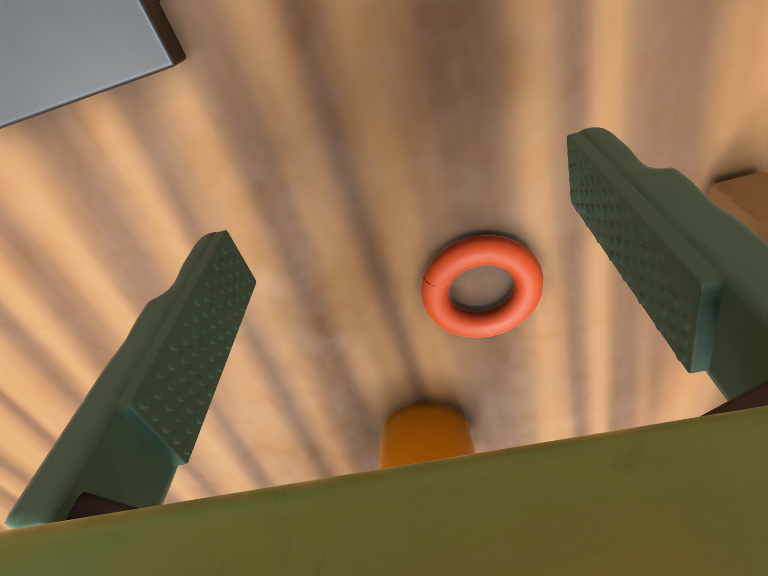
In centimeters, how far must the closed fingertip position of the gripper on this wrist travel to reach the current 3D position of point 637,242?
7.0

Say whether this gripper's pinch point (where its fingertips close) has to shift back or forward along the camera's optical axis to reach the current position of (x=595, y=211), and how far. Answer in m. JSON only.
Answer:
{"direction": "back", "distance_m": 0.028}

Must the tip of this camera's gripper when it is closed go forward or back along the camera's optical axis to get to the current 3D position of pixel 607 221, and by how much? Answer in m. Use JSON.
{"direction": "back", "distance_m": 0.033}

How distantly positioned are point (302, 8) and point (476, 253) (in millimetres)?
134

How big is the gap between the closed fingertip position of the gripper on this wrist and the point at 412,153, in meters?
0.087

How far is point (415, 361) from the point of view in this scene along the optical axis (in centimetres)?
30.4

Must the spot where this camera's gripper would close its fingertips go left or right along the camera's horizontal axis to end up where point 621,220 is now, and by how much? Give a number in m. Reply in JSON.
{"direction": "right", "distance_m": 0.049}

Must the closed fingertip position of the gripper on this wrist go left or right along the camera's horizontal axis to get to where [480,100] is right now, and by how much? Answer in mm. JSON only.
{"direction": "right", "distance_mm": 39}

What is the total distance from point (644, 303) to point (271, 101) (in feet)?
0.570

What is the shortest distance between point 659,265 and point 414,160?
15.1 cm

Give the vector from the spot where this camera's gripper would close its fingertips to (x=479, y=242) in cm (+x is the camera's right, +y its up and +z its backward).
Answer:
(4.5, 0.1, -9.4)

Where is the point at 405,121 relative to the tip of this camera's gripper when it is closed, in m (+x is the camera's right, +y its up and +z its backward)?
(0.006, 0.054, -0.067)

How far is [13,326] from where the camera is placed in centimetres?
28.9

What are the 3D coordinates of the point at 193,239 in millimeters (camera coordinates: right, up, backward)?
(-102, 26, -250)

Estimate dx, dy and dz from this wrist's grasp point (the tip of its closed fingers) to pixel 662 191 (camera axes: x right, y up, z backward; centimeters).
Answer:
(5.3, -0.3, 5.1)

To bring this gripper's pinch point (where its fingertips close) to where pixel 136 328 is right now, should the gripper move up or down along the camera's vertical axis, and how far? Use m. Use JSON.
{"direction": "down", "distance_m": 0.032}

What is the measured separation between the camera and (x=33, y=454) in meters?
0.371

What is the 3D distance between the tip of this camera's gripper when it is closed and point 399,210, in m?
0.096

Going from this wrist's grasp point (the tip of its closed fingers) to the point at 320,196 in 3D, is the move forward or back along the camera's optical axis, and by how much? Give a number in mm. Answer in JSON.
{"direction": "forward", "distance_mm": 90}

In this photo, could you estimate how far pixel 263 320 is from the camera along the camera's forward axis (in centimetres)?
28.4
